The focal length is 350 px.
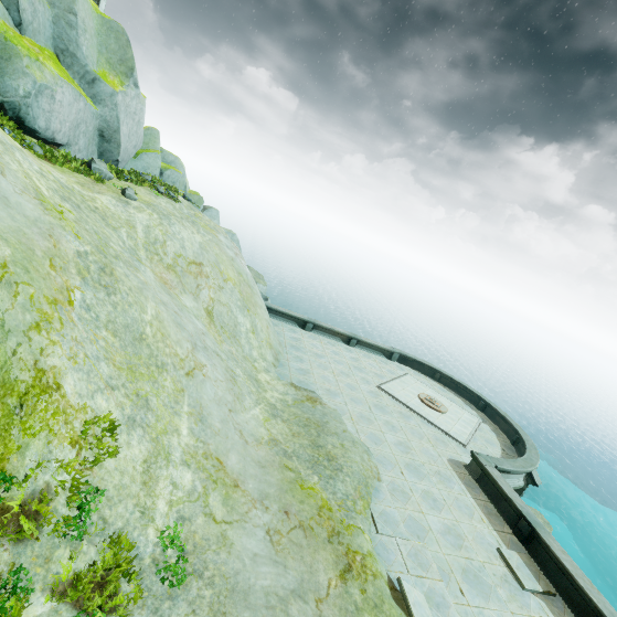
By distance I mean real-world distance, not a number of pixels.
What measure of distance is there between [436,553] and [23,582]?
1063cm

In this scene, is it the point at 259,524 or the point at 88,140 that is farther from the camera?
the point at 88,140

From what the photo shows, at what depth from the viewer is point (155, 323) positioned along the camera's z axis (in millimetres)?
10363

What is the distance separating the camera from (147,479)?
306 inches

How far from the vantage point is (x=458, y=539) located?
1208 centimetres

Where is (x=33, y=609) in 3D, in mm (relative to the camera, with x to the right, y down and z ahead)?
(-4187, 4592, 5426)

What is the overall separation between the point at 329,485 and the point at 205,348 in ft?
20.1

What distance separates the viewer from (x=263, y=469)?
34.3ft

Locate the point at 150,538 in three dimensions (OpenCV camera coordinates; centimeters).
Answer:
(-317, 461, 713)

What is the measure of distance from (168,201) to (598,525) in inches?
2188

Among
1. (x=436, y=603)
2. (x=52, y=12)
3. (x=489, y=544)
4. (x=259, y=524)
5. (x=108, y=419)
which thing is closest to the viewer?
(x=108, y=419)

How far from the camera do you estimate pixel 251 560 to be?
7819 millimetres

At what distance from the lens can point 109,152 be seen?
18487 mm

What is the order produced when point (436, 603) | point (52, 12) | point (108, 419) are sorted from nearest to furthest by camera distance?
point (108, 419)
point (436, 603)
point (52, 12)

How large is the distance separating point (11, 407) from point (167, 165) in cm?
2157

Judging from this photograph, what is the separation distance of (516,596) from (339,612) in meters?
6.84

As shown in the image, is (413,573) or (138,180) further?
(138,180)

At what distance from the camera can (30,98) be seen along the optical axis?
13.1 metres

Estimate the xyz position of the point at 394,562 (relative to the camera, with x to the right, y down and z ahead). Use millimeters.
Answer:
(2421, 7132, 9973)

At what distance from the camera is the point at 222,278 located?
17.6m

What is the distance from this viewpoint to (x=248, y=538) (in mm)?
8279

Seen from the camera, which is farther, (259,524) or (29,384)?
(259,524)

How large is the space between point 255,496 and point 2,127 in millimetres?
14239
